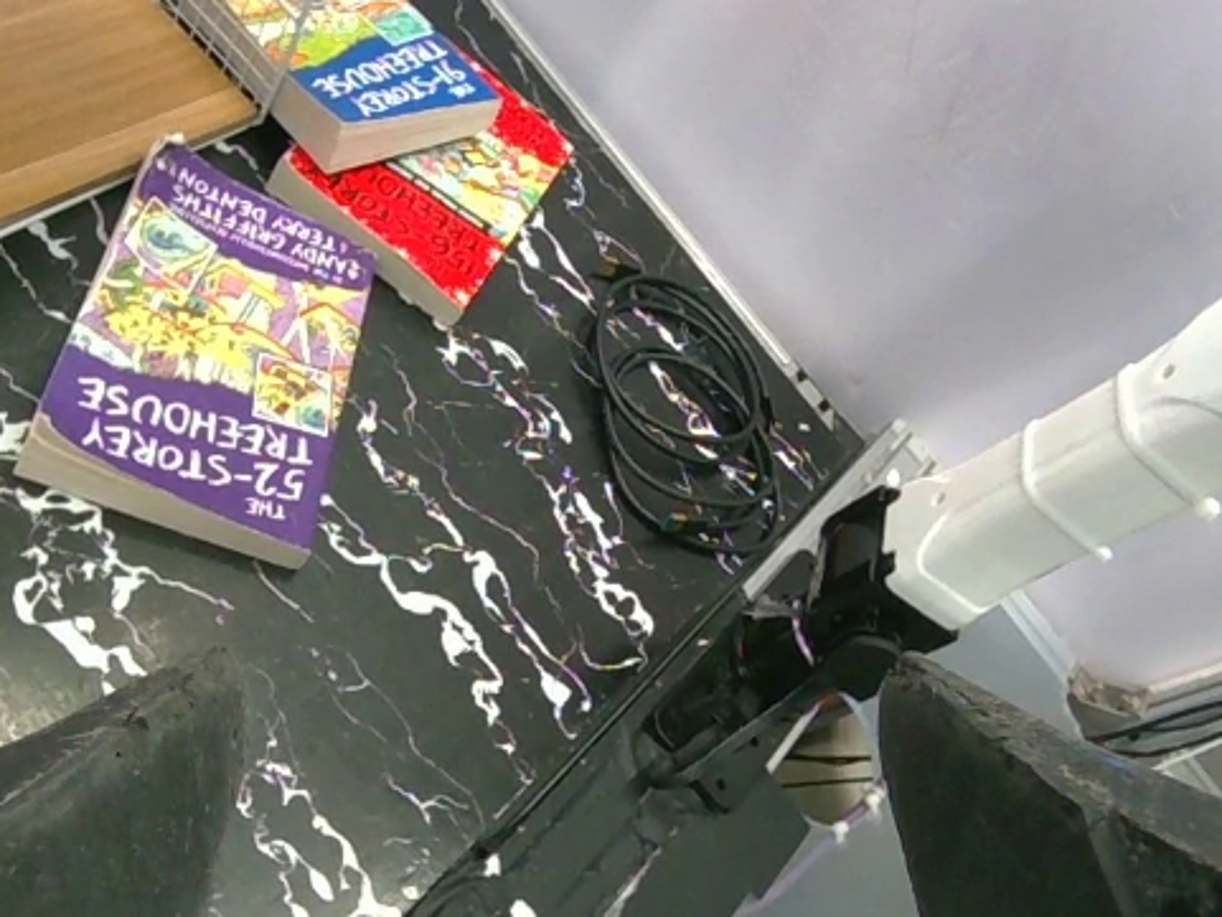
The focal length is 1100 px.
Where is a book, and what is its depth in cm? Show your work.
Pixel: (181, 430)
Opposite edges: (85, 304), (344, 396)
Size in the image = √((344 - 85)² + (396 - 304)²) = 275 px
True size ≈ 12.7 cm
Distance from the camera = focal length × true size / size in the image = 1100 × 12.7 / 275 = 50.8 cm
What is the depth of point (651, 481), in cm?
68.8
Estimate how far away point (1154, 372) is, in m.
0.440
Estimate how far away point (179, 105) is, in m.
0.598
